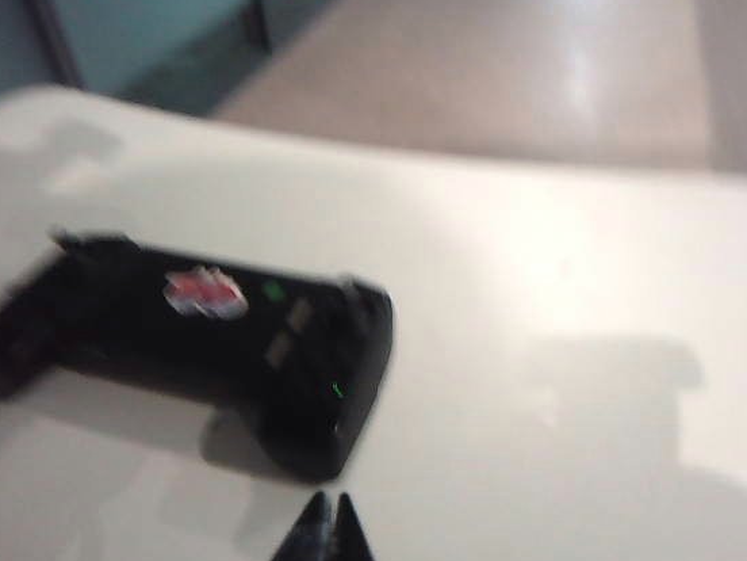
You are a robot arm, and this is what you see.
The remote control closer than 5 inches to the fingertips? No.
